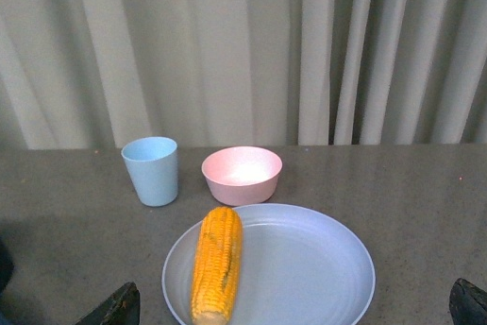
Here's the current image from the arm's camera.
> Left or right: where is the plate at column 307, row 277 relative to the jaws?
right
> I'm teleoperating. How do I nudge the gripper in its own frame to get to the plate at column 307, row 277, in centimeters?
4.1 to the right, then 20.7 down, then 24.7 forward
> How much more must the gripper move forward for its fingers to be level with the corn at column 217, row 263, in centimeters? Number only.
22.3
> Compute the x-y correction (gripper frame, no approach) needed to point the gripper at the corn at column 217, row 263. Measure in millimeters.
54 to the left, then 168 down
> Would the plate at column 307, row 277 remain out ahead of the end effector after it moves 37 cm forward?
Nope.
